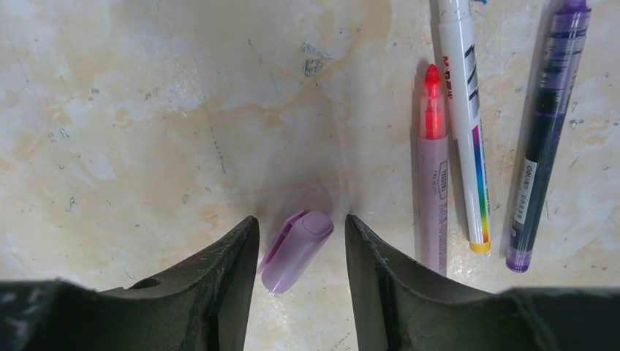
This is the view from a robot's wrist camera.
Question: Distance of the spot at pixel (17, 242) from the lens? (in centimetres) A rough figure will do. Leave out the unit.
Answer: 17

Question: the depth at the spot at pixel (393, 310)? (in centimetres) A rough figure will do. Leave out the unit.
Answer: 7

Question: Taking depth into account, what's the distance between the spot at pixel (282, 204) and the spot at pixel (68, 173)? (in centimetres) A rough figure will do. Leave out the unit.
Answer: 10

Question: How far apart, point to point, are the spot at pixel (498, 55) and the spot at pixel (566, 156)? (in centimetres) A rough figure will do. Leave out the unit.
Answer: 5

